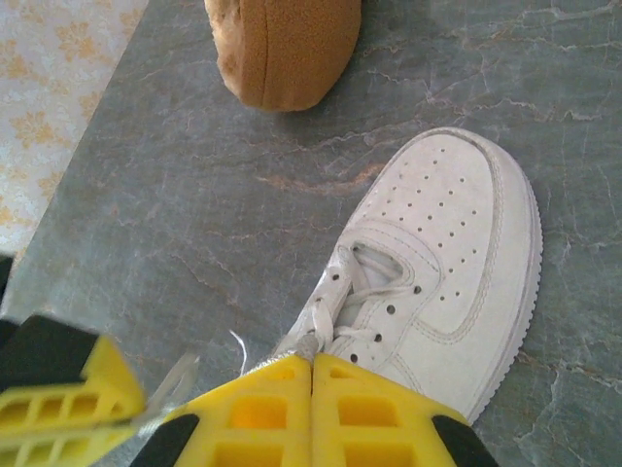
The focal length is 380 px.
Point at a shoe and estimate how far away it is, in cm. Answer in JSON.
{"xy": [284, 51], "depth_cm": 24.0}
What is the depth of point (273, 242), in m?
0.29
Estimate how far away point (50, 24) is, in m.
0.52
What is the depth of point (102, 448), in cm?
16.4
